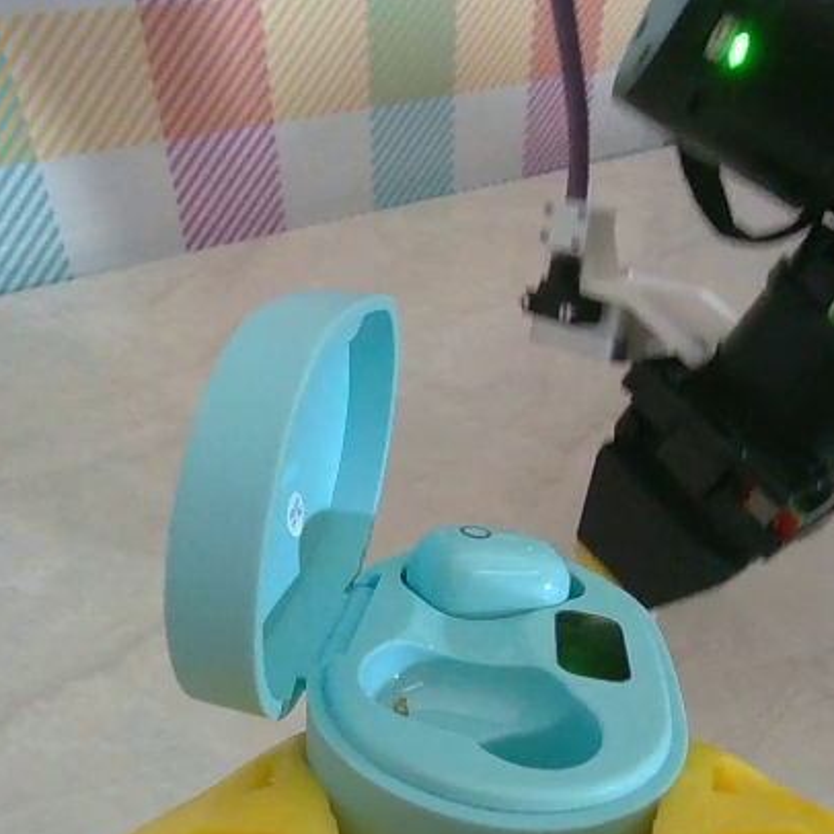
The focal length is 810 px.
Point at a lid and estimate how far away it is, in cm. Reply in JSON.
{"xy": [255, 584], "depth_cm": 6.2}
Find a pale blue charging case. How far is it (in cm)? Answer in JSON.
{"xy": [467, 767], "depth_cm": 6.8}
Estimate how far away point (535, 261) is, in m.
0.658
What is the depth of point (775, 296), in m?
0.234
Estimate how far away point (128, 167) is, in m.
0.584
